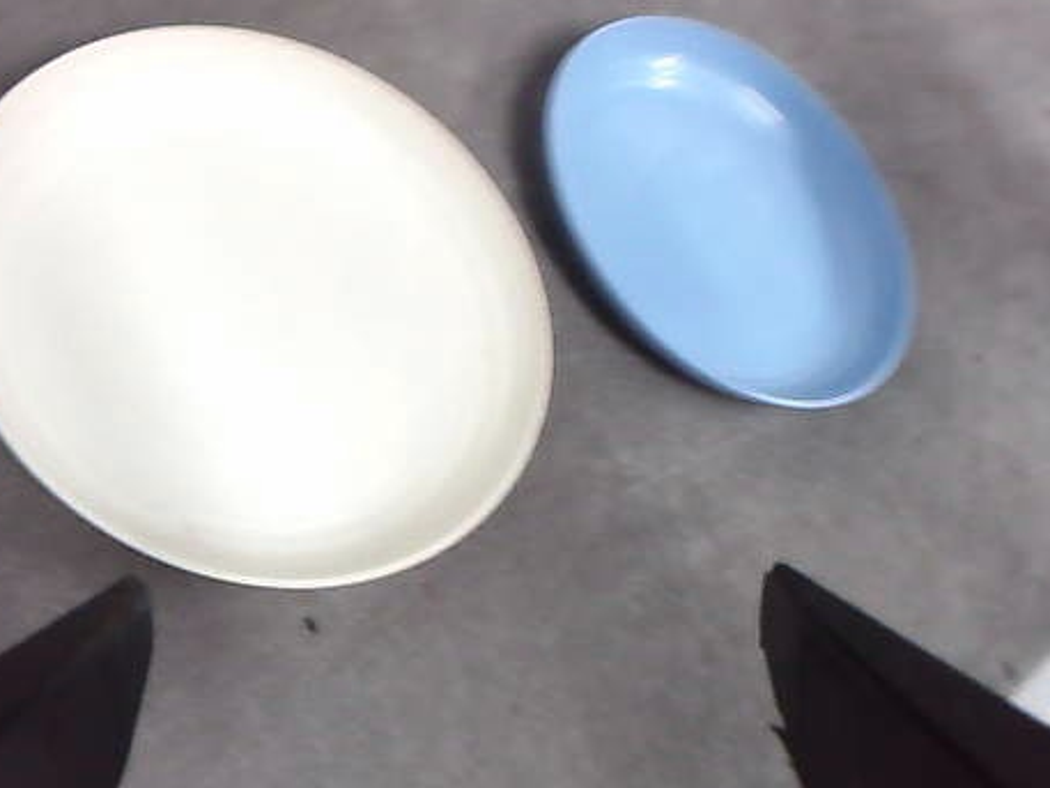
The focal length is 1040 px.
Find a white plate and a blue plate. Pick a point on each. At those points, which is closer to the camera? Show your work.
White plate: at (242, 297), depth ≈ 36.2 cm
Blue plate: at (727, 210), depth ≈ 50.1 cm
Compare the depths: 36.2 < 50.1
Answer: white plate
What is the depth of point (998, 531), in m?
0.50
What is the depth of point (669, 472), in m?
0.42
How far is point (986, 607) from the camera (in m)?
0.47
